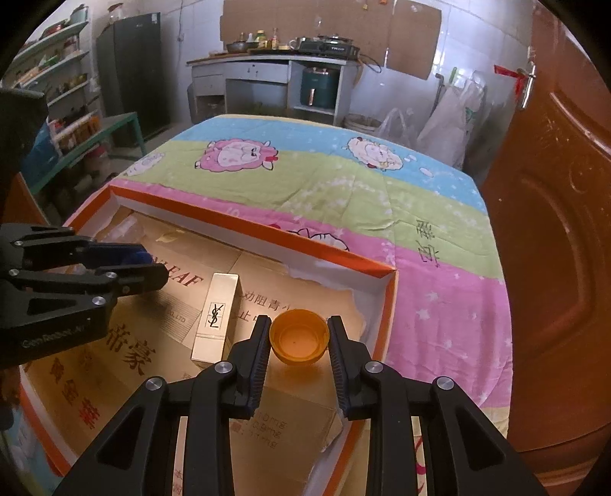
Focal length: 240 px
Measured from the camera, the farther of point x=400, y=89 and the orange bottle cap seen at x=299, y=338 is point x=400, y=89.
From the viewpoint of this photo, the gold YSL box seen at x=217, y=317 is 0.126 m away.
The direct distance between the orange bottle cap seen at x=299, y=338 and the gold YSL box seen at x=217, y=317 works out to 0.049 m.
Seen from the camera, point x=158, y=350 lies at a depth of 0.125 m.
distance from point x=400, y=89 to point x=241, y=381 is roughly 1.888 m
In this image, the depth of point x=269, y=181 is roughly 0.249 m.
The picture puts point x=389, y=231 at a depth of 0.213 m.
